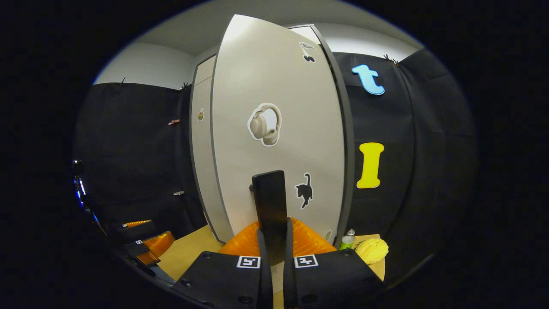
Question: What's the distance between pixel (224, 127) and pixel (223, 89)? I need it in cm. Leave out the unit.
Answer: 4.9

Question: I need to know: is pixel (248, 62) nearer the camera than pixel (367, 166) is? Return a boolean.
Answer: true

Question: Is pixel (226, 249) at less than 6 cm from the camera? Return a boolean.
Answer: false

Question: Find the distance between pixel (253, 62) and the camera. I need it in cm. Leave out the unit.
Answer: 12.9

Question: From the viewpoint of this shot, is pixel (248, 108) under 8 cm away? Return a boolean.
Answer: false

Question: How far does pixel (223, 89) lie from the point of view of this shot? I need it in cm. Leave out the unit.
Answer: 12.3

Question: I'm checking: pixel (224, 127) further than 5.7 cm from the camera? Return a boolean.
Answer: true

